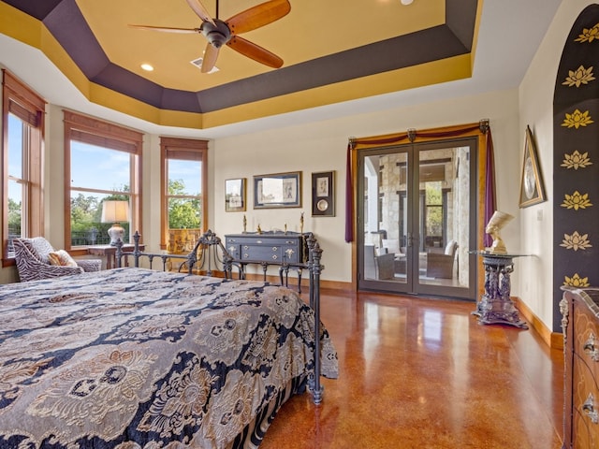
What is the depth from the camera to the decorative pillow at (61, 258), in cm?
399.6
